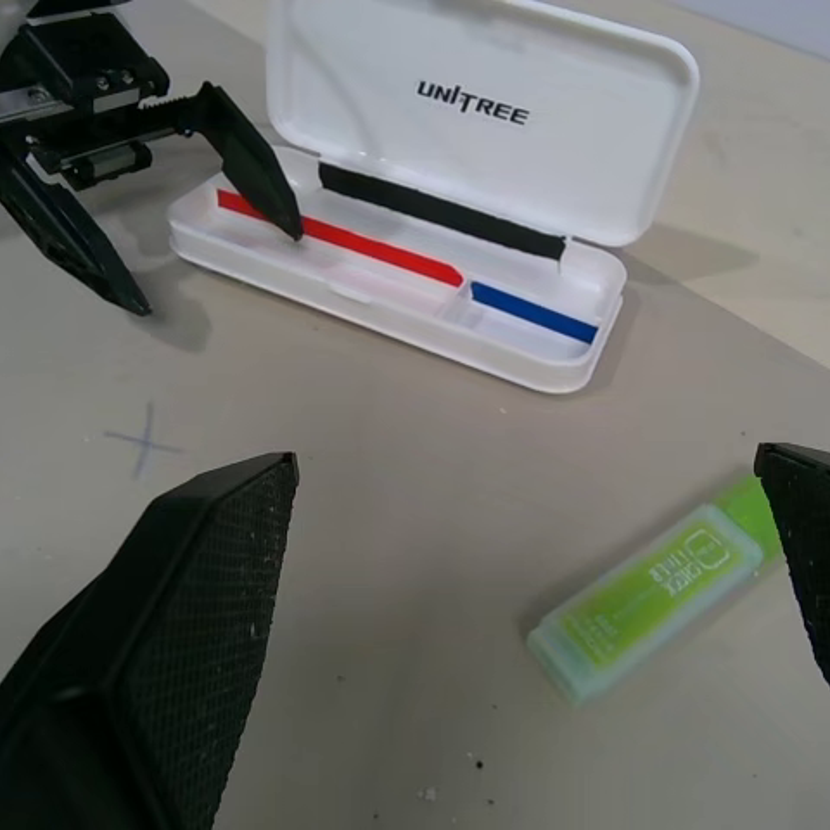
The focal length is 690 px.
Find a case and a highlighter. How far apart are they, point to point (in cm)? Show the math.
Case: pixel (448, 172), depth ≈ 33.8 cm
Highlighter: pixel (664, 587), depth ≈ 20.7 cm
Gap across the image ≈ 18.5 cm
Depth gap = 33.8 − 20.7 = 13.1 cm
Total distance = √(gap across the image² + depth gap²) = √(18.5² + 13.1²) = 22.7 cm
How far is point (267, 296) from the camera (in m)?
0.30
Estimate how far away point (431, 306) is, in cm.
30.6
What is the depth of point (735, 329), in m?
0.32
